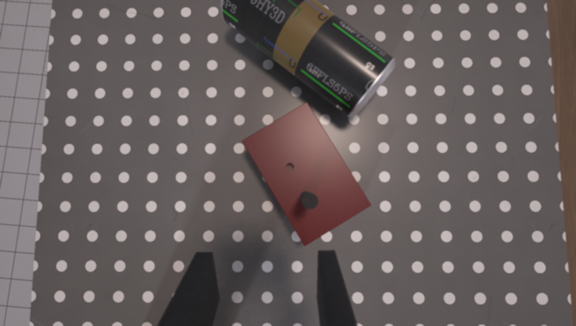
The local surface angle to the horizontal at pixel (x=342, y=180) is 0°.
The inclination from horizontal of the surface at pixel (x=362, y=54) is 8°.
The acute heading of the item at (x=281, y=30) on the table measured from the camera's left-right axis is 39°.
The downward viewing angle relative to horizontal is 85°.
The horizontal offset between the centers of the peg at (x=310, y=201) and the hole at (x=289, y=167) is 1.0 inches.
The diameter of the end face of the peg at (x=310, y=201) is 0.4 inches.
